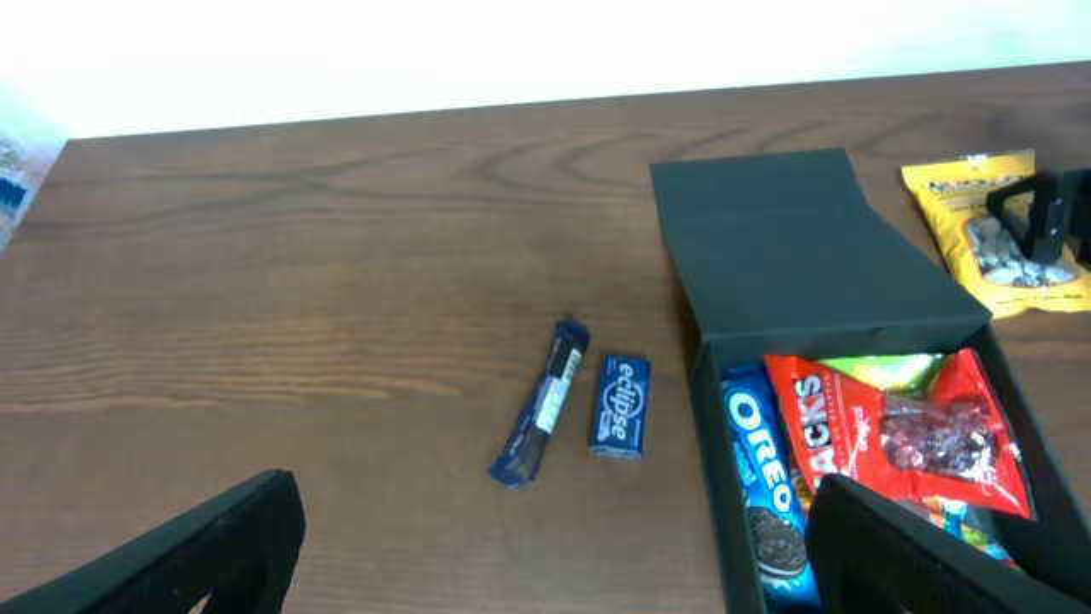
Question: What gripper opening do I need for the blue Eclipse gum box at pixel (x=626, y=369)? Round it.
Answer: Close to 4 centimetres.

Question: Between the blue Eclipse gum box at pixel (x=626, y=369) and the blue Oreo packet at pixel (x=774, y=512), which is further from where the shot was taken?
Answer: Looks like the blue Eclipse gum box.

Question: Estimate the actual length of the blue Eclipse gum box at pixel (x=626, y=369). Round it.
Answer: Around 8 centimetres long.

